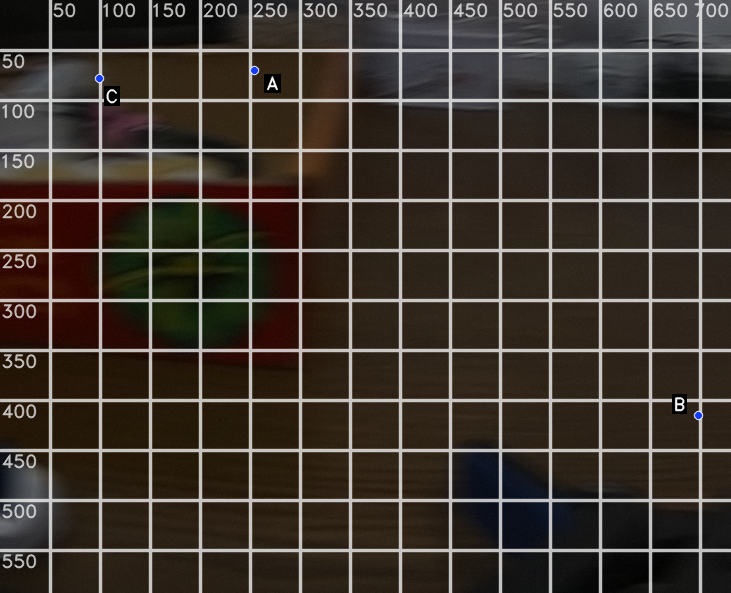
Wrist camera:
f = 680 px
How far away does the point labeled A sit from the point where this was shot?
0.39 m.
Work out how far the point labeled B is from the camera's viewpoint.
0.22 m.
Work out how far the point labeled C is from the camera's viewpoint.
0.39 m.
